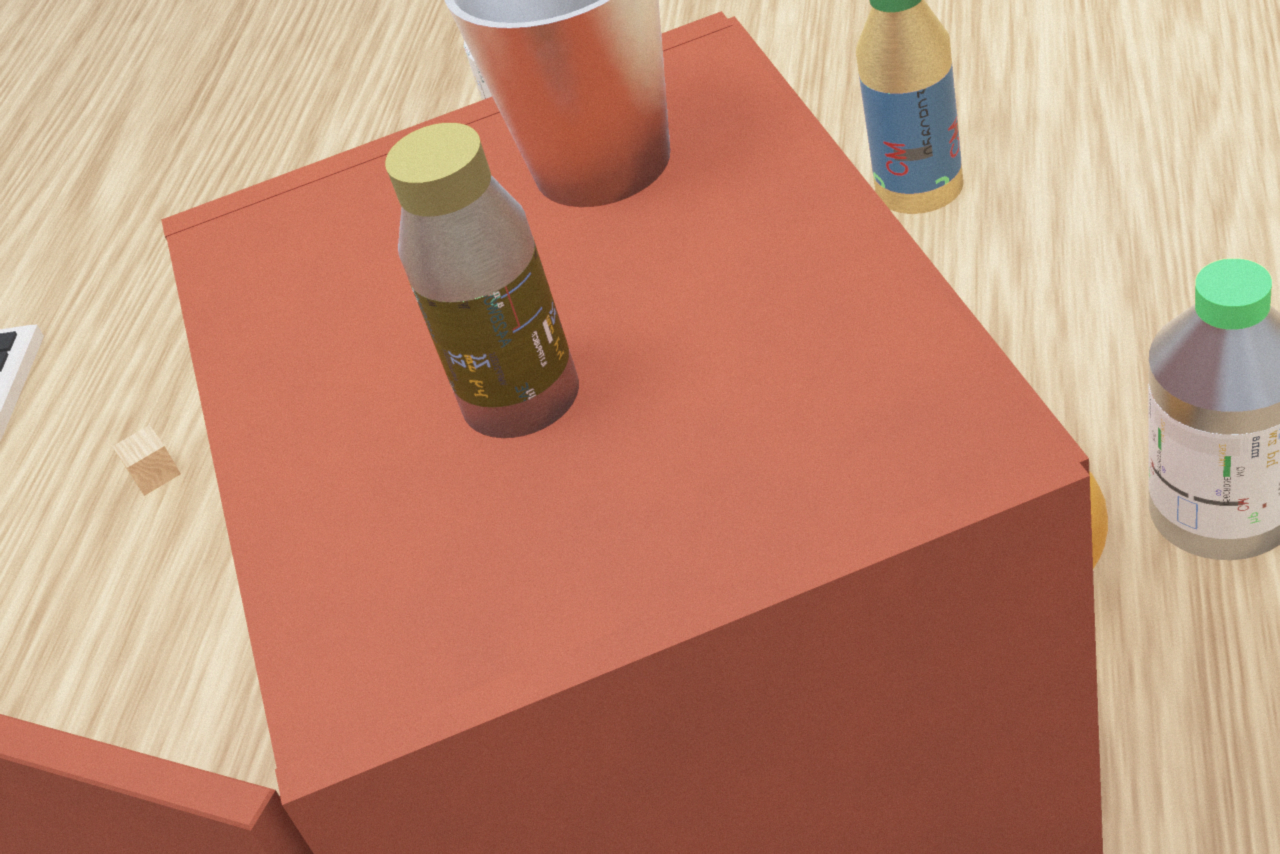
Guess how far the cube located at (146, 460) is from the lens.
37.3 inches
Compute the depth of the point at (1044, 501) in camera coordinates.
20.0 inches
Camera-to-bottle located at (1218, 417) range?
27.9 inches
